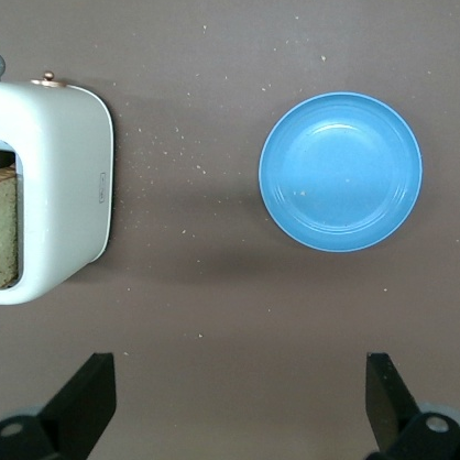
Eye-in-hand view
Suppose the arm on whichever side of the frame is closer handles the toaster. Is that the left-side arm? yes
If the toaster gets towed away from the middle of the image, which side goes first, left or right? left
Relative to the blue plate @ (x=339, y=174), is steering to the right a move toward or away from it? toward
